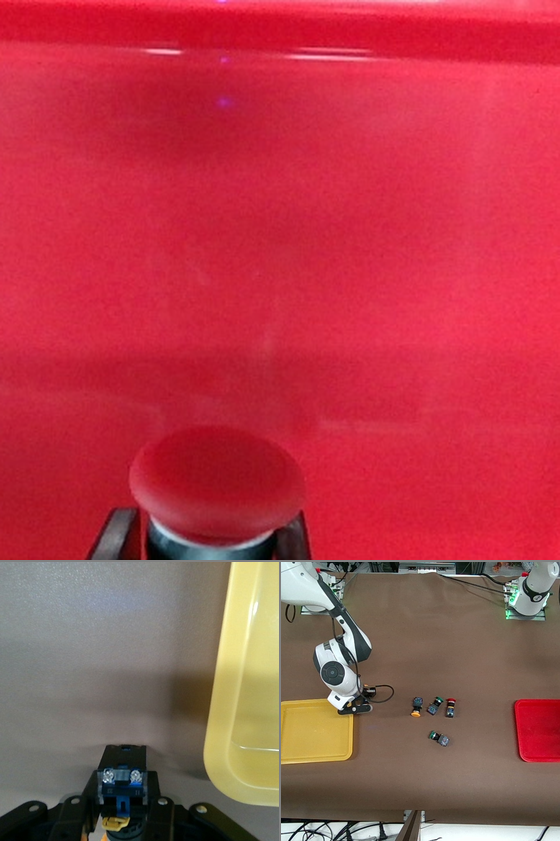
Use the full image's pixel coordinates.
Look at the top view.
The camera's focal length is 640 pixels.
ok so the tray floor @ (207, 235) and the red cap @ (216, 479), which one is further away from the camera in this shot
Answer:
tray floor
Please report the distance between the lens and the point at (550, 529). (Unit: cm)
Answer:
25.2
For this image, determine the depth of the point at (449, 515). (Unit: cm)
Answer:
24.6
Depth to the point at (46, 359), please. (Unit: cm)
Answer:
21.0
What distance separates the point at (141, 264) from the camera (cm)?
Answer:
20.1
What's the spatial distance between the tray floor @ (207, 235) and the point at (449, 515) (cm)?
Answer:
14.6
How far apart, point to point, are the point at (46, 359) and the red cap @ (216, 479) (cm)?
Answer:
9.9
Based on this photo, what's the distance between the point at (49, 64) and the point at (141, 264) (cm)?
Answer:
6.4
